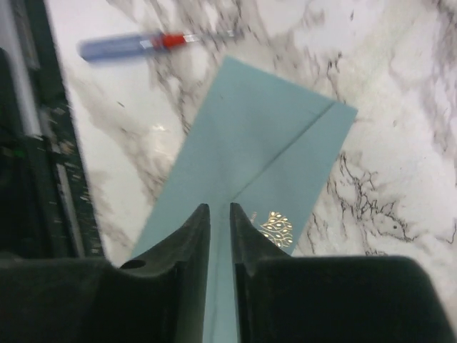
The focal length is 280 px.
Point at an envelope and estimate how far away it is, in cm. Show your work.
Location: (260, 149)
Edges: (170, 173), (299, 234)
Size in pixels = √((299 - 170)² + (234 - 173)²) = 143 px
Actual size ≈ 10.9 cm
Depth = focal length × actual size / size in pixels = 280 × 10.9 / 143 = 21.3 cm
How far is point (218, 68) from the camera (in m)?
0.223
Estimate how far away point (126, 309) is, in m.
0.043
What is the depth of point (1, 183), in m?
0.222
